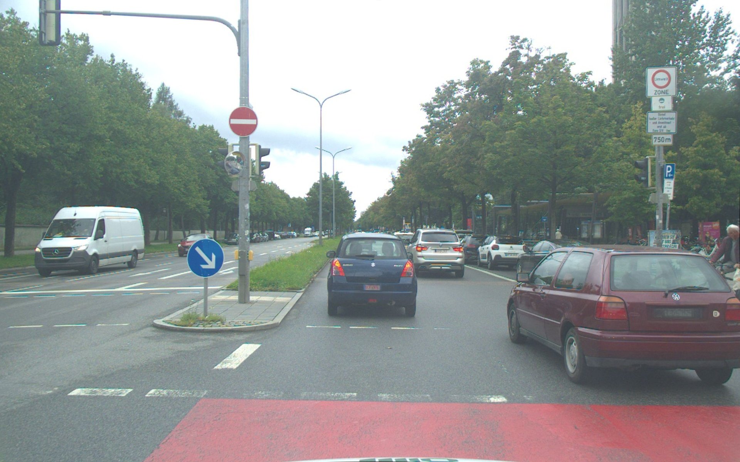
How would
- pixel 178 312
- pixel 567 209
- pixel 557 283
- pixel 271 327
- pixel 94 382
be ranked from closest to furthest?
pixel 94 382, pixel 557 283, pixel 271 327, pixel 178 312, pixel 567 209

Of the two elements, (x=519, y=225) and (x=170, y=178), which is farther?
(x=170, y=178)

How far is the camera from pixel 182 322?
9783 millimetres

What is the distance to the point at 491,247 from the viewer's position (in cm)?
2698

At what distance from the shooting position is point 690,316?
219 inches

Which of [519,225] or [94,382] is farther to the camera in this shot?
[519,225]

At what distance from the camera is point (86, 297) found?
594 inches

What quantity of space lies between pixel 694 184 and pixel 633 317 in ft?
79.5

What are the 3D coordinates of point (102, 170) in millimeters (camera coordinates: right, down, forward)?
(-15565, -3088, 35414)

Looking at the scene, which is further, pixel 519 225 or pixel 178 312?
pixel 519 225

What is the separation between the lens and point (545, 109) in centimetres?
2747

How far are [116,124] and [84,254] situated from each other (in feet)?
61.5

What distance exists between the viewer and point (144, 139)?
154 ft

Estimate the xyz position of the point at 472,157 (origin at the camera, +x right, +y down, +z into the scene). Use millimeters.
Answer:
(5310, -3668, 34210)

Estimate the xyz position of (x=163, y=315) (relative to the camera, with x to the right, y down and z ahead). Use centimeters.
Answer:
(-384, 153, 1128)

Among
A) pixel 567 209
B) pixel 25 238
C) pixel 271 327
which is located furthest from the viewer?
pixel 25 238

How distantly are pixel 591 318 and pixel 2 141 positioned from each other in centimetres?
2583

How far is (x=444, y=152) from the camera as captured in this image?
41955 millimetres

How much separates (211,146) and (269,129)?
6908 cm

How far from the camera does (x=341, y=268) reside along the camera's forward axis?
36.2ft

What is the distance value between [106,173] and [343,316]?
35570 mm

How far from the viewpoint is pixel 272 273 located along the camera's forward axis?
55.0 feet

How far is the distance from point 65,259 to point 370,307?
16154 millimetres
